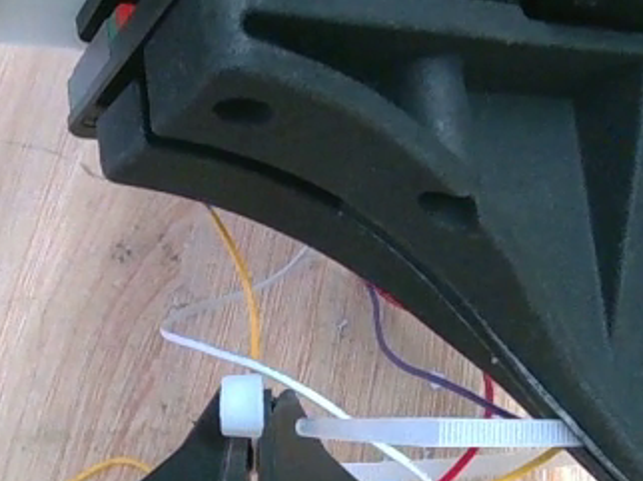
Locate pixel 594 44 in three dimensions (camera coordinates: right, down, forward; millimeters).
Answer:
(39, -28, 120)

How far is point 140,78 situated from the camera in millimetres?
112

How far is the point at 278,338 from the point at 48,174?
13.0 centimetres

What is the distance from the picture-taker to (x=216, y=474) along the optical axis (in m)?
0.095

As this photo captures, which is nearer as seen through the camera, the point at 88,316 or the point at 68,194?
the point at 88,316

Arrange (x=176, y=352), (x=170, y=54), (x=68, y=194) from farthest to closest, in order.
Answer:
(x=68, y=194), (x=176, y=352), (x=170, y=54)

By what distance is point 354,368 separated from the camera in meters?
0.237

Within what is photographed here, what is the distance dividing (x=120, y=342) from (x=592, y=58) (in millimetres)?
189

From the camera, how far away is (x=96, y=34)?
123 mm

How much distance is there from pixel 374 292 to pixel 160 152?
144 millimetres

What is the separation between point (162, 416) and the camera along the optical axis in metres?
0.246

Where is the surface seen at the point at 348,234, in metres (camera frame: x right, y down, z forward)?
(0.004, -0.001, 0.128)

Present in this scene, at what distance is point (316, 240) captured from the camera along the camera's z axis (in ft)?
0.438

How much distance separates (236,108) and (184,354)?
0.168 metres

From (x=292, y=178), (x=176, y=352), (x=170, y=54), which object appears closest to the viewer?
(x=170, y=54)

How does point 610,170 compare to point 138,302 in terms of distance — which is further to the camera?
point 138,302

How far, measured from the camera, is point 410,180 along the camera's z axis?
0.352 feet

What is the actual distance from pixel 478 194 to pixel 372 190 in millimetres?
14

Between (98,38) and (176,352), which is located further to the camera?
(176,352)

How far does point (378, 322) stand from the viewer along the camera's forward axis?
0.242 meters

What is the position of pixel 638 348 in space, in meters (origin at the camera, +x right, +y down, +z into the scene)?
(0.053, 0.018, 0.136)

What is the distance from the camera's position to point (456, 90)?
4.38 inches

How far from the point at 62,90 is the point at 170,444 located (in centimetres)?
17.2
